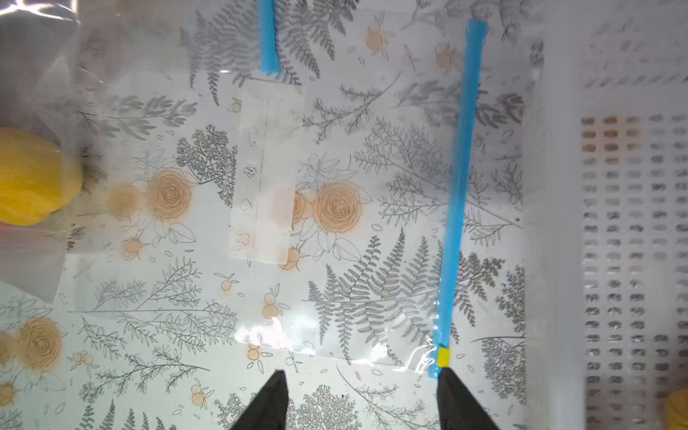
the surface at [431, 54] depth from viewpoint: 22.4 cm.
straight-line distance the surface at [618, 100] to the surface at [431, 54]: 14.6 cm.
the surface at [242, 116] depth from viewpoint: 24.2 cm.
depth reading for the surface at [154, 207]: 25.0 cm.
camera-to-surface at [59, 167] distance: 22.7 cm.
the surface at [242, 116]–the surface at [165, 230] distance: 11.3 cm.
estimated 3D distance, the surface at [154, 207] to the surface at [499, 35]: 31.6 cm.
